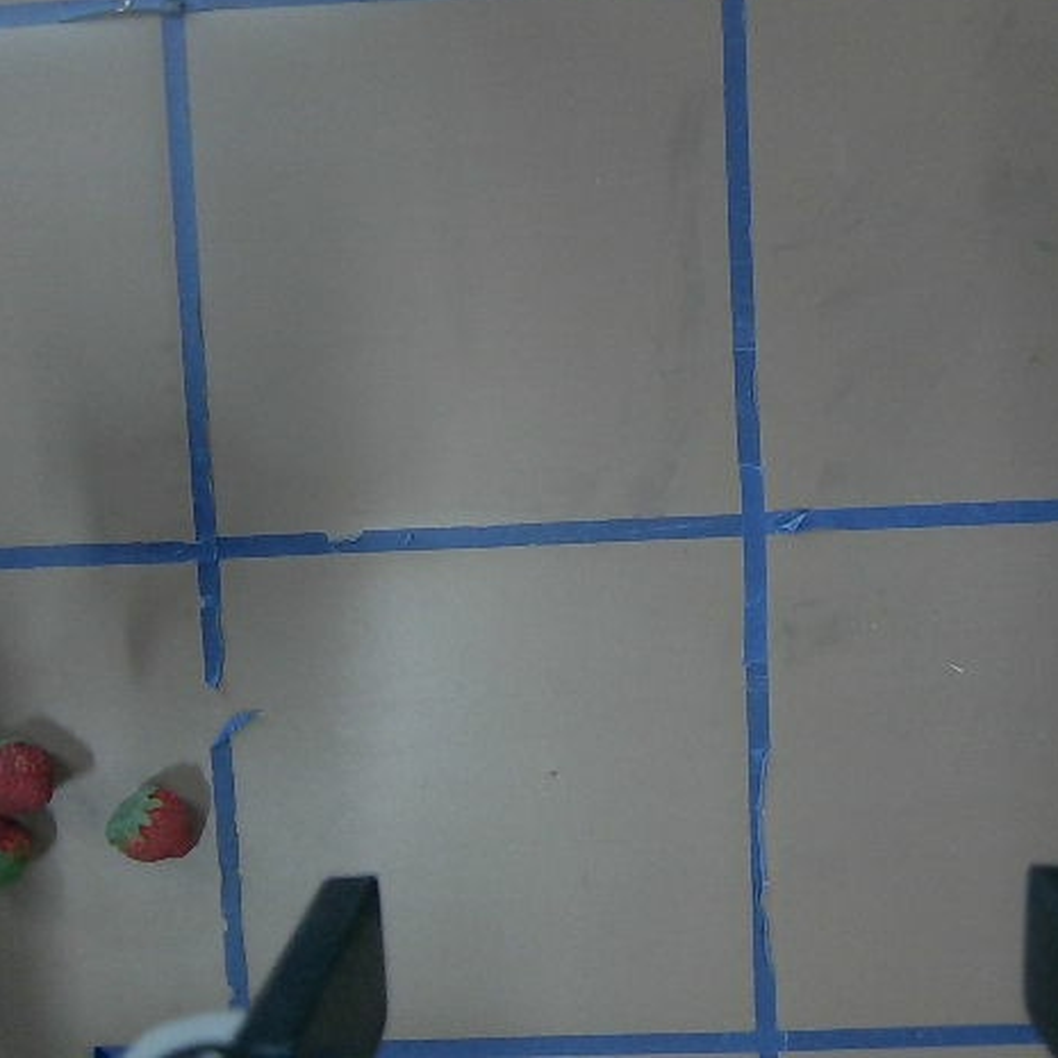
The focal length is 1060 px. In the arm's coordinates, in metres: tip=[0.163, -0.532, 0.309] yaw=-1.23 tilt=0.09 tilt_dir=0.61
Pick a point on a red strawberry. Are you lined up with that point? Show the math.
Red strawberry: at (151, 829)
Where the gripper would land: (671, 635)
Offset right in the picture ≈ -0.227 m
Offset up in the picture ≈ -0.077 m
Picture right, in the arm's axes = (cos(yaw), sin(yaw)) = (cos(-1.23), sin(-1.23)) = (0.334, -0.942)
Picture up, in the arm's axes = (-sin(yaw), cos(yaw)) = (0.942, 0.334)
Move = offset right × picture right + offset up × picture up = -0.227 × (0.334, -0.942) + (-0.077) × (0.942, 0.334) = (-0.148, 0.188) m
Goal = tip + move = (0.163, -0.532) + (-0.148, 0.188) = (0.015, -0.344) m
Length of the move = √((-0.148)² + 0.188²) = 0.239 m
Lined up (within 0.02 m)? 0.239 ≥ 0.02, so no
